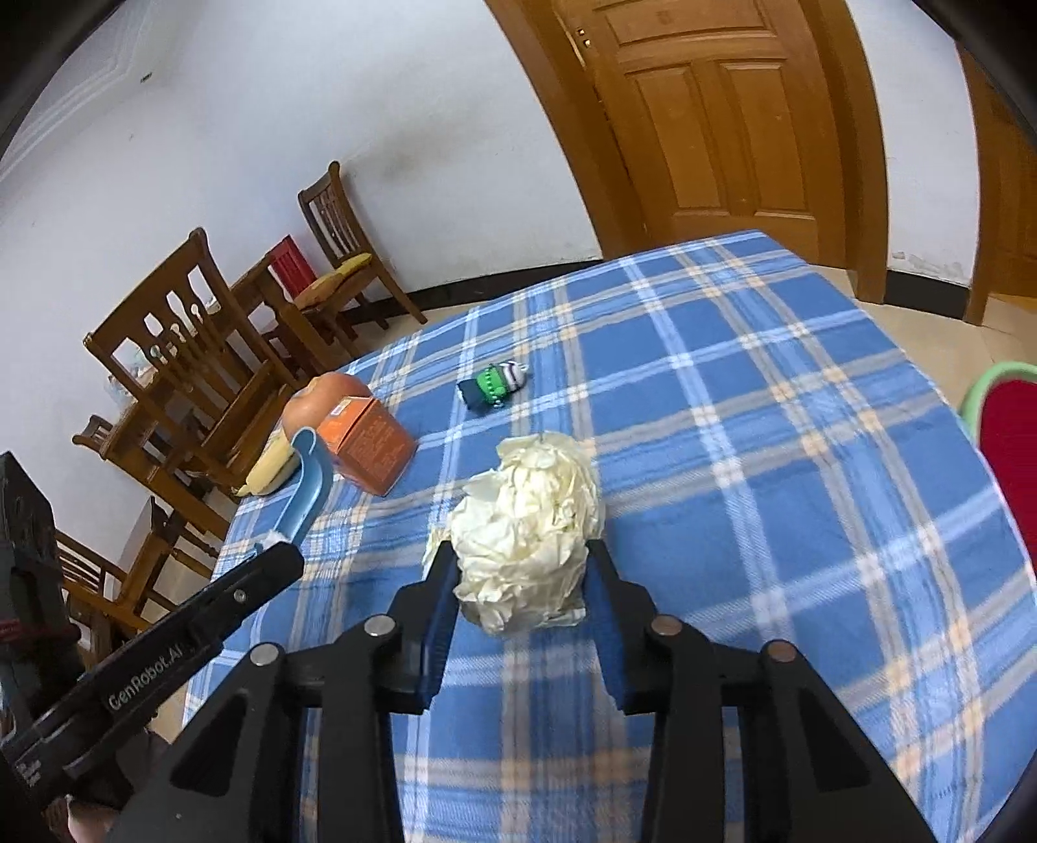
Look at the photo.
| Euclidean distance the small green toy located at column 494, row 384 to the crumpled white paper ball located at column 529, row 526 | 15.3 centimetres |
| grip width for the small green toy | 2.6 centimetres |
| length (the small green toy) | 4.5 centimetres |
